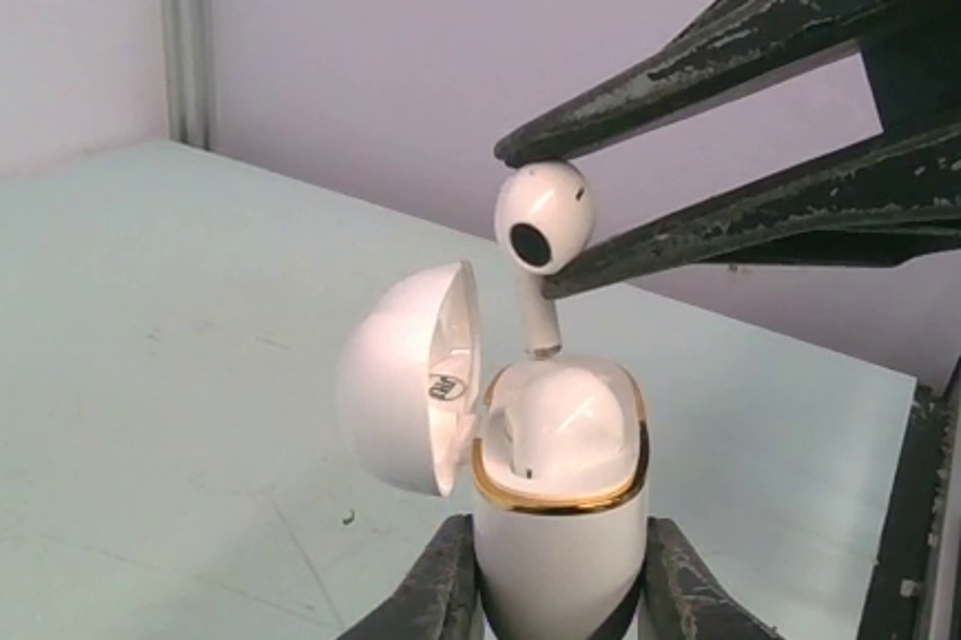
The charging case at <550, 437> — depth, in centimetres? 11.3 cm
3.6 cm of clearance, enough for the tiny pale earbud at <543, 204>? yes
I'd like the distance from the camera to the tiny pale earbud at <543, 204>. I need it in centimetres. 13.4 cm
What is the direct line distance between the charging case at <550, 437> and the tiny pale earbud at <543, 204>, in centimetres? 3.9 cm
